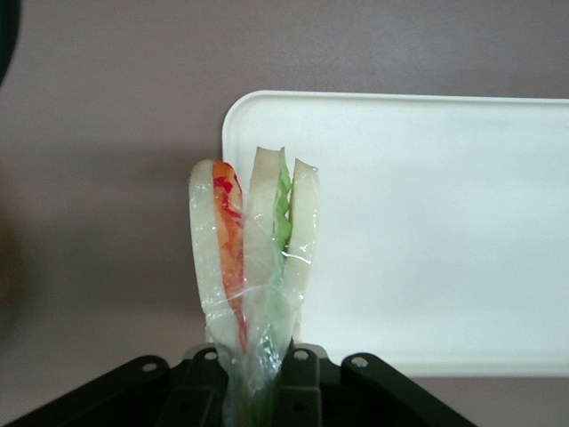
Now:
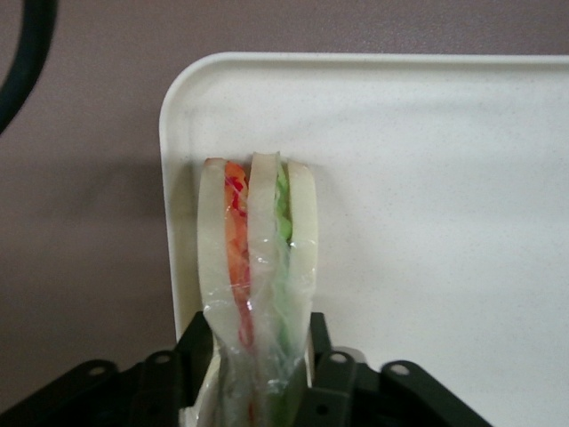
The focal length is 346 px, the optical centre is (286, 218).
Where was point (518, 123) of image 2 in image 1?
[430, 130]
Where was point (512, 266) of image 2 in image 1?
[428, 215]
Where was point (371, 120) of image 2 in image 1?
[345, 128]
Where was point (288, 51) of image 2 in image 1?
[297, 86]
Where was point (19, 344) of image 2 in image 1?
[124, 265]
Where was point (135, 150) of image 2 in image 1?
[204, 143]
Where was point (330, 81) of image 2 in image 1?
[322, 104]
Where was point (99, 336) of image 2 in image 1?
[175, 260]
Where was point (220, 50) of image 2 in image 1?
[258, 85]
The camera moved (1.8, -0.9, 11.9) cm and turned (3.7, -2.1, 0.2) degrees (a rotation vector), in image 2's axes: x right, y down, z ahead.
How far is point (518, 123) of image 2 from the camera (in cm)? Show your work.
In image 1: (430, 130)
Lens distortion: small
Without the rotation = (430, 130) rotated by (-3.7, 2.1, -0.2) degrees = (443, 152)
Disparity in x = 443 − 518 = -75 px
Pixels from centre = 443 − 286 = 157 px
Depth = (focal length × move right − pixels from centre × move ahead) / disparity = (346 × 1.8 − 157 × 11.9) / (-75) = (622.8 − 1868.3) / (-75) = -1245.5 / (-75) = 16.6 cm
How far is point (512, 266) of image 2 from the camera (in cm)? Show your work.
In image 1: (428, 215)
Lens distortion: small
Without the rotation = (428, 215) rotated by (-3.7, 2.1, -0.2) degrees = (443, 237)
Disparity in x = 443 − 512 = -69 px
Pixels from centre = 443 − 286 = 157 px
Depth = (focal length × move right − pixels from centre × move ahead) / disparity = (346 × 1.8 − 157 × 11.9) / (-69) = (622.8 − 1868.3) / (-69) = -1245.5 / (-69) = 18.1 cm
